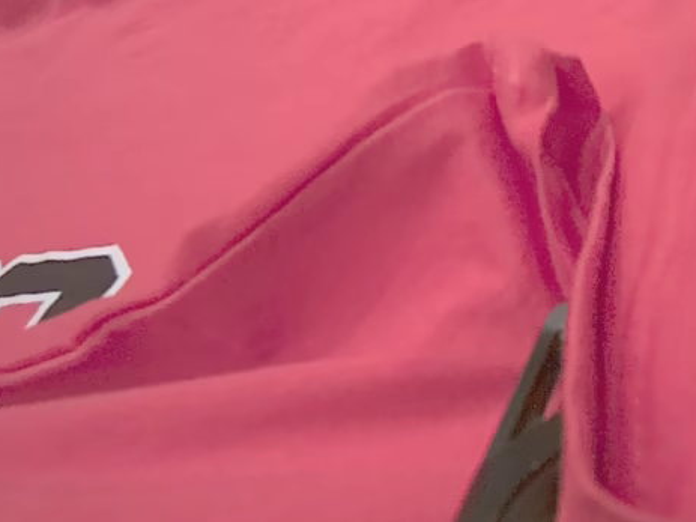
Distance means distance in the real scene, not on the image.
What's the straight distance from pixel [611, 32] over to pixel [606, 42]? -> ~0.004 metres
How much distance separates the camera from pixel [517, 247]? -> ~0.126 metres
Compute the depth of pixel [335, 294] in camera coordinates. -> ~0.148 metres
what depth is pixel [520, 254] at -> ~0.126 metres
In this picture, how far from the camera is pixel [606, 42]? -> ~0.160 metres
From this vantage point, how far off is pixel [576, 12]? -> ~0.173 metres
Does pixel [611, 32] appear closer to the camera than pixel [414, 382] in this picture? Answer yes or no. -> no
